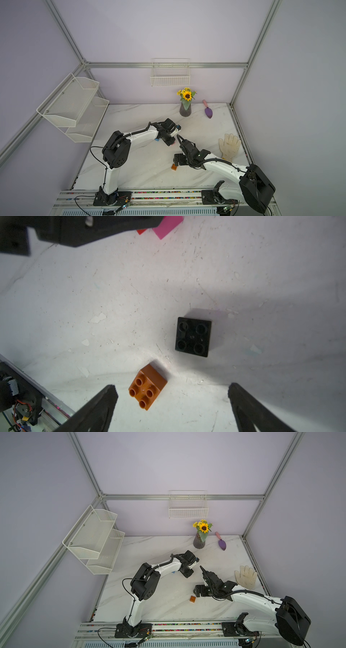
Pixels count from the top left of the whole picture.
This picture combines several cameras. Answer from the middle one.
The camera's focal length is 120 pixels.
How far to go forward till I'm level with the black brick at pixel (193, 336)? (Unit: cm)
3.2 centimeters
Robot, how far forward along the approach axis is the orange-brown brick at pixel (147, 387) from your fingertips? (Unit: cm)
2.8 centimeters
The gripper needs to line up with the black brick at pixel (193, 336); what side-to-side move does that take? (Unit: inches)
0.8 inches to the right
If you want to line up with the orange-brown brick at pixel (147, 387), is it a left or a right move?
Left
